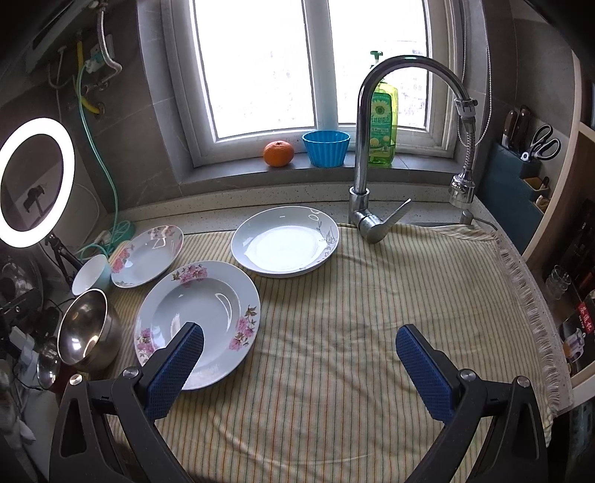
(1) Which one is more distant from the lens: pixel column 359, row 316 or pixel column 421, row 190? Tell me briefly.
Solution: That's pixel column 421, row 190.
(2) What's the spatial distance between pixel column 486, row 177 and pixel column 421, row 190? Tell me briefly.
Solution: It comes to 20.9 cm.
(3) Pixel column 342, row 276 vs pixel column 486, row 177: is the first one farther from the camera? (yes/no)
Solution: no
